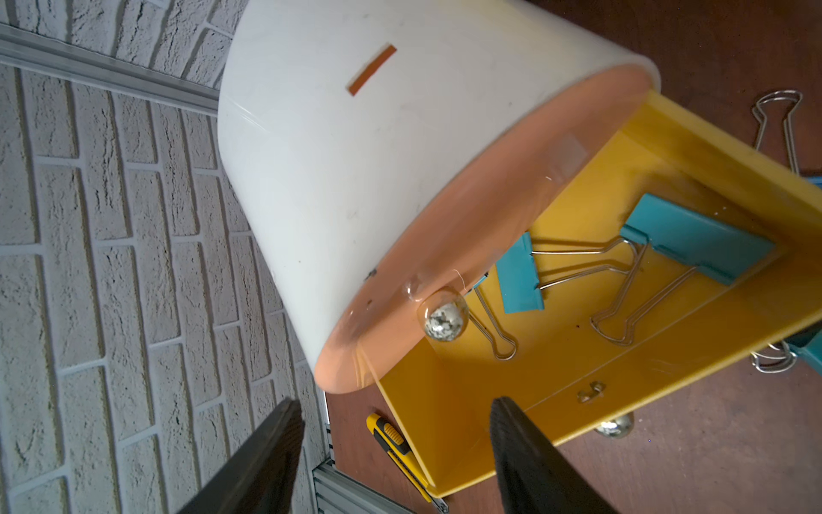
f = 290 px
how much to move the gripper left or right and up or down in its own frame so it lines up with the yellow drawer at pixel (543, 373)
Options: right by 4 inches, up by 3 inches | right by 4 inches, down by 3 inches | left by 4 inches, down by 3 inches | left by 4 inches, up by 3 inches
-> right by 4 inches, down by 3 inches
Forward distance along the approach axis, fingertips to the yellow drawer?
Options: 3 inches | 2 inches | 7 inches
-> 3 inches
